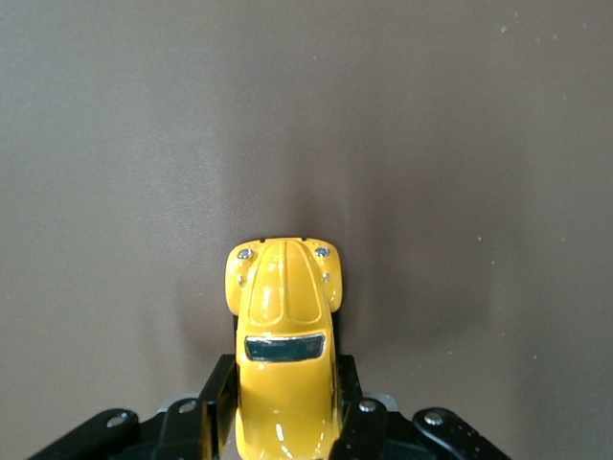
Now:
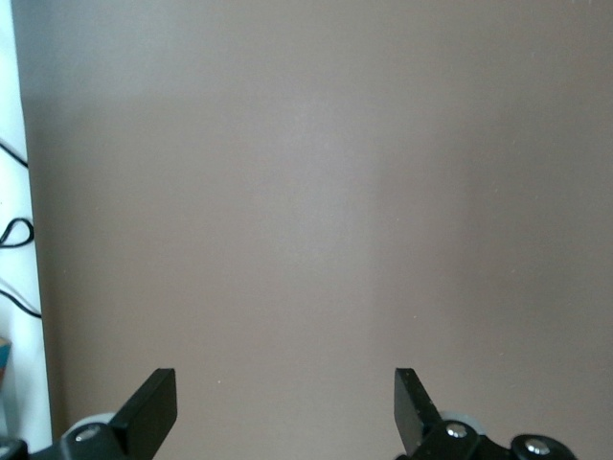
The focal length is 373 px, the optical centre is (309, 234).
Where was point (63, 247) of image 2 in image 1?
out of view
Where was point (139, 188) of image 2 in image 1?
out of view
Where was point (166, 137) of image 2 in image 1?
out of view
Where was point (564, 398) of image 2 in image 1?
out of view
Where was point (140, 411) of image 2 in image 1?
on the gripper
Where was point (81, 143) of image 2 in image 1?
out of view
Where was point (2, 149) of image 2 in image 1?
out of view
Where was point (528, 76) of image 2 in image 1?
[497, 86]
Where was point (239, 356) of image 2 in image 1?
out of view
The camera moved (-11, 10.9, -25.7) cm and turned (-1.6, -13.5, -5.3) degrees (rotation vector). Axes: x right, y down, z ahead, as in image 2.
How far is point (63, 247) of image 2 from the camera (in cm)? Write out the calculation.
Same point in image 1: out of view, so can't triangulate
Depth by eye ~ 53.5 cm
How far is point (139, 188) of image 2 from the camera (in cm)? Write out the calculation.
Same point in image 1: out of view, so can't triangulate
Depth by eye ~ 49.9 cm
